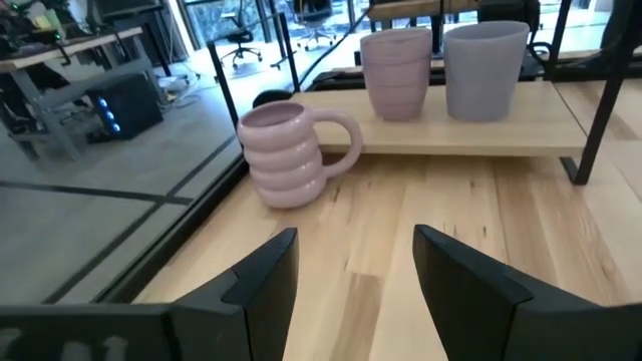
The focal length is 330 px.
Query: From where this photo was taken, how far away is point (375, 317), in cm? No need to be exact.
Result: approximately 25 centimetres
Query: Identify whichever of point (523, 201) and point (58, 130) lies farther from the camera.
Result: point (58, 130)
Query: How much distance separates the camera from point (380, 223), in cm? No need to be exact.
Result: approximately 34 centimetres
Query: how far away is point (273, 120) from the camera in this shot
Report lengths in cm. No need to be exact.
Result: approximately 38 centimetres
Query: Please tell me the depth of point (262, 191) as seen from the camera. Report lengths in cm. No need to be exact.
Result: approximately 37 centimetres
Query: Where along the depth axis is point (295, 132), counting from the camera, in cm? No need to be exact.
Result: approximately 33 centimetres
